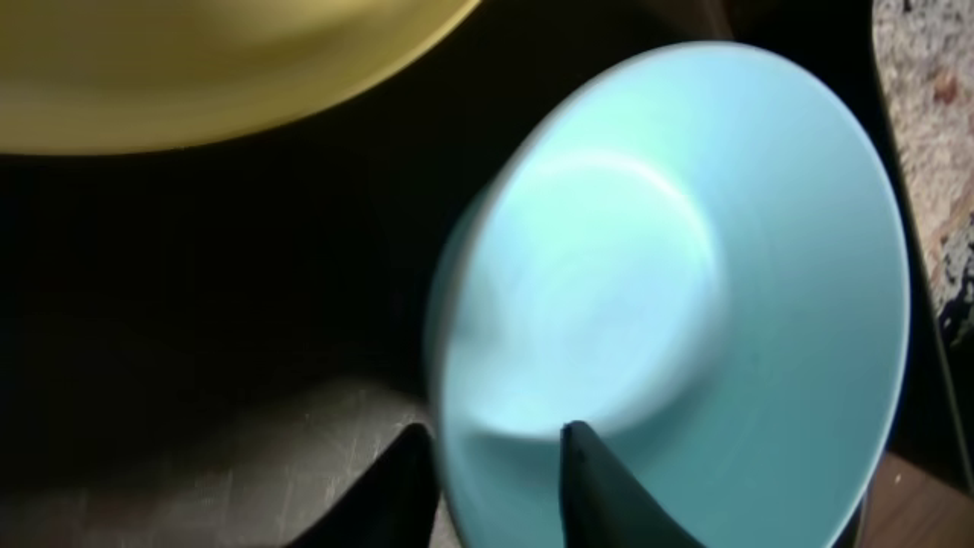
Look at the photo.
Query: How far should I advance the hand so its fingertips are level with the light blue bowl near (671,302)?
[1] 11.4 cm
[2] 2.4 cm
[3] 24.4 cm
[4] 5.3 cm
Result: [4]
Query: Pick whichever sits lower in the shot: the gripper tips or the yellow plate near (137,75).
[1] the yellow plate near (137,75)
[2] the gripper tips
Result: [2]
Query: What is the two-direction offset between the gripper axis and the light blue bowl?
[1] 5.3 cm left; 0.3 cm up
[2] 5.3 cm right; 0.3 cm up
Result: [2]
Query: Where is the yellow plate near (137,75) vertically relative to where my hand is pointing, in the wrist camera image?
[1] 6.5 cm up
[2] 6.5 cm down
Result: [1]
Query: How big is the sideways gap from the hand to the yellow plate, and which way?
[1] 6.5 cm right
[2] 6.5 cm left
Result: [2]
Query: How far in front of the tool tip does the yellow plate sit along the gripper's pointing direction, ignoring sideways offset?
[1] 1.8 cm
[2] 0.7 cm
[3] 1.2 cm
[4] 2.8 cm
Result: [4]
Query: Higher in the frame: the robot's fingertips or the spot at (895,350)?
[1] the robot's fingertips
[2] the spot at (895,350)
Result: [2]
